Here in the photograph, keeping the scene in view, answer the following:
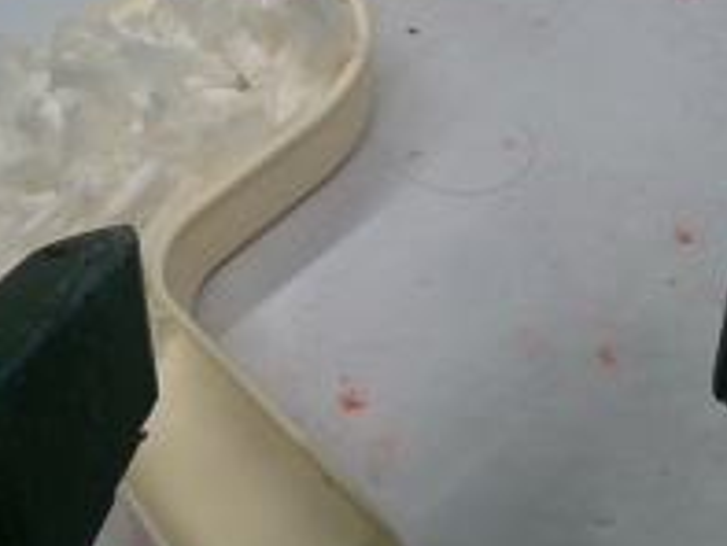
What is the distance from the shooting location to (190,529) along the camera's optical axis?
13.7 cm

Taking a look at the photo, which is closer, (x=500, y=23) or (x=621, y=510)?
(x=621, y=510)

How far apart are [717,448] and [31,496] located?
10.3 centimetres

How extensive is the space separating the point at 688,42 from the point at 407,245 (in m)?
0.079

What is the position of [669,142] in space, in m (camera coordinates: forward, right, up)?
(0.163, 0.063, 0.027)

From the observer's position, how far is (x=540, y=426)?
134 millimetres

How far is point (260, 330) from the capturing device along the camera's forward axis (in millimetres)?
157

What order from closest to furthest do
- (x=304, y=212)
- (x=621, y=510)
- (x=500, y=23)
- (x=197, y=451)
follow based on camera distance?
(x=621, y=510)
(x=197, y=451)
(x=304, y=212)
(x=500, y=23)

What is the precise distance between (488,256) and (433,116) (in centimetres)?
4.1

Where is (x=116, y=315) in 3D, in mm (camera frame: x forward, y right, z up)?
(96, -29, -5)

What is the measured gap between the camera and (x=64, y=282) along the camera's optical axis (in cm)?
9.0

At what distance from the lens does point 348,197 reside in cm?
17.2

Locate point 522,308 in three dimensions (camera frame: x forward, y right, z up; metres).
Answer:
(0.148, 0.030, -0.007)

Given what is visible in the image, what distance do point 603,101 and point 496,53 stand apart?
29 mm

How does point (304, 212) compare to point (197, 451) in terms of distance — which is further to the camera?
point (304, 212)

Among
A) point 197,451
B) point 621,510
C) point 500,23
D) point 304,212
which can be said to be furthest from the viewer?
point 500,23

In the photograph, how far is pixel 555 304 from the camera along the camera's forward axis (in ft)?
0.483

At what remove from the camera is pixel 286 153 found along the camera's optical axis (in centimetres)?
16.0

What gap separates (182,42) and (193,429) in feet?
0.280

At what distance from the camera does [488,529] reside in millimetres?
126

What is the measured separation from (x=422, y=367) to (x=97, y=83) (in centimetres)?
8.3

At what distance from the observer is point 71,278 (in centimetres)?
9.1

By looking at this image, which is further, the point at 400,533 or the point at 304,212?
the point at 304,212
